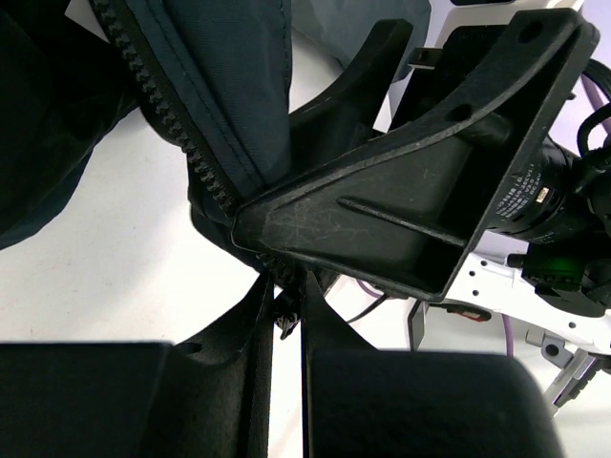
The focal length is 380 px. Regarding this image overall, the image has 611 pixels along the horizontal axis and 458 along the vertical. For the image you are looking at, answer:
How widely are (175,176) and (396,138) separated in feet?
0.767

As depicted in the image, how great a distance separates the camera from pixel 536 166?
0.157 metres

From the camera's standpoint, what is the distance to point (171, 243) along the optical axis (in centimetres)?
31.2

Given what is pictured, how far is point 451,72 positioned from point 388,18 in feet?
1.167

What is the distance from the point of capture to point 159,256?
0.306m

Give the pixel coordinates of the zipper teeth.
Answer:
(181, 143)

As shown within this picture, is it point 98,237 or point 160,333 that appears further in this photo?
point 160,333

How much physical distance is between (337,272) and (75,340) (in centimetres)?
22.9

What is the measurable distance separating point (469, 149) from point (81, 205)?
239 mm

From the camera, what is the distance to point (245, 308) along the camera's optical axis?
10.2cm

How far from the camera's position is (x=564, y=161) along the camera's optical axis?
0.172 meters

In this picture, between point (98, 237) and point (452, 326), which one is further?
point (452, 326)

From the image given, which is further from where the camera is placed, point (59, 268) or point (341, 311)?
point (341, 311)

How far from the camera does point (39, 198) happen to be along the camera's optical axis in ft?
0.689

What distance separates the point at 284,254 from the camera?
11.7cm

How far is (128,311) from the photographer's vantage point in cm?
29.1

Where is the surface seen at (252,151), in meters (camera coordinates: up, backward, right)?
(0.025, -0.114, -0.016)

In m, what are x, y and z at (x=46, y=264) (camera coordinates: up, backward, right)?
(-0.021, -0.237, -0.165)
